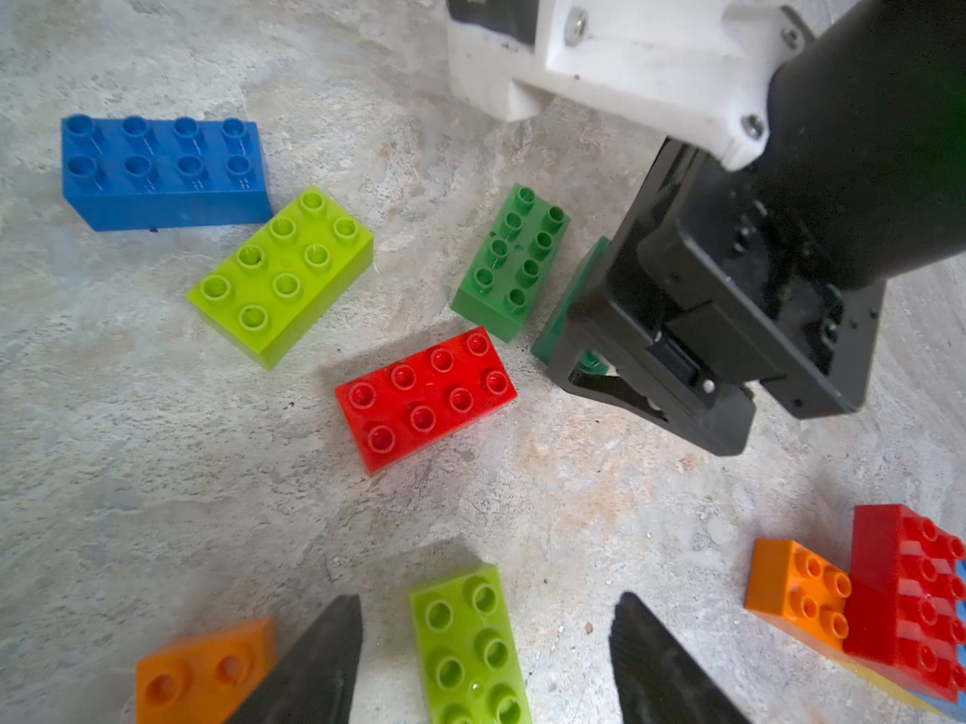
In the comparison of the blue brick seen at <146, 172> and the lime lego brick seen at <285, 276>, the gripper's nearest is the lime lego brick.
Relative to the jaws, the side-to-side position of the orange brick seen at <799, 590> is 13 cm to the right.
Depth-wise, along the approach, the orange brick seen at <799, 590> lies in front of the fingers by 5 cm.
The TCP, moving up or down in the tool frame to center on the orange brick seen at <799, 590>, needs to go 6 cm down.
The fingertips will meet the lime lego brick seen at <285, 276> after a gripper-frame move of 7 cm to the left, 5 cm up and 8 cm forward.
